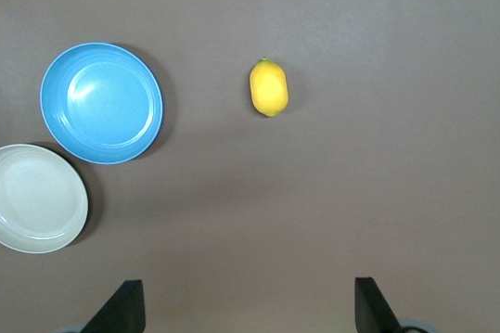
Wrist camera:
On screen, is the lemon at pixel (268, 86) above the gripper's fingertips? yes
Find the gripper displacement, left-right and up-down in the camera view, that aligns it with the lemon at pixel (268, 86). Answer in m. right 0.01 m, up 0.11 m
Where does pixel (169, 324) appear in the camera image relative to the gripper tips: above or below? below
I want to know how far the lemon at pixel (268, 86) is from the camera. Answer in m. 0.55 m
